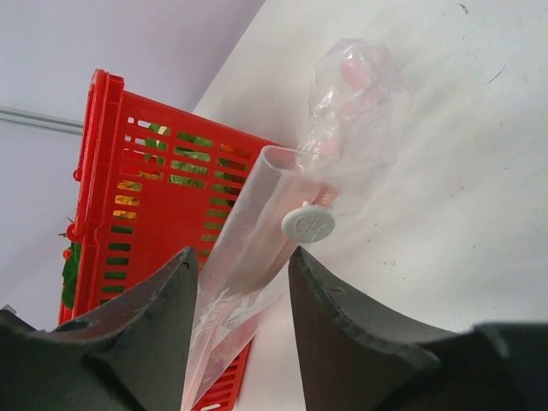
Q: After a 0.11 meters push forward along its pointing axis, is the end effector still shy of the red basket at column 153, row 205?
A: yes
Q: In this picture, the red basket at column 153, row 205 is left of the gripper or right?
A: left
